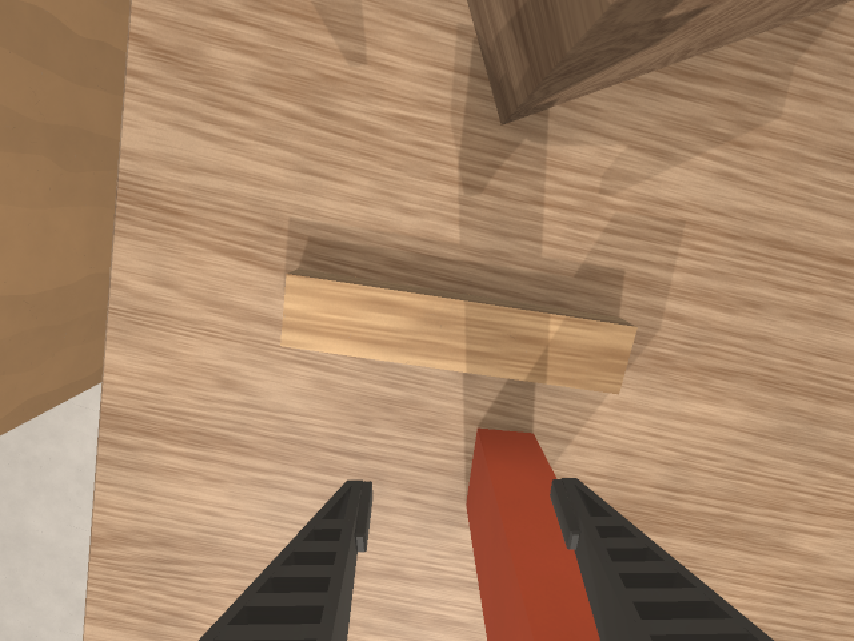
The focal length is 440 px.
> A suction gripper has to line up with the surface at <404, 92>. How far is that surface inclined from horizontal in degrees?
about 0°
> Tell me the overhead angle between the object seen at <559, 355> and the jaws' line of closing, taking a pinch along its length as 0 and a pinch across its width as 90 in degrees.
about 9°
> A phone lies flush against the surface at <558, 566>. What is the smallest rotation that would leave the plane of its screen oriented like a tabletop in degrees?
about 90°
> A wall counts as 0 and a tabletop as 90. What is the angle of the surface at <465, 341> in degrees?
about 90°
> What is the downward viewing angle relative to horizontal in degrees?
about 76°
